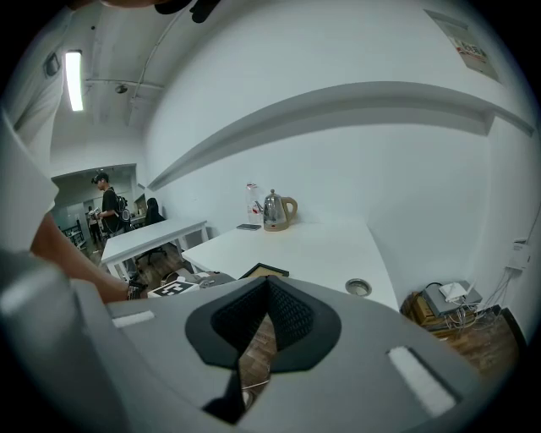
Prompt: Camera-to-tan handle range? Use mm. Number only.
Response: 729

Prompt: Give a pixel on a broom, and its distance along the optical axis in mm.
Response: No broom in this image

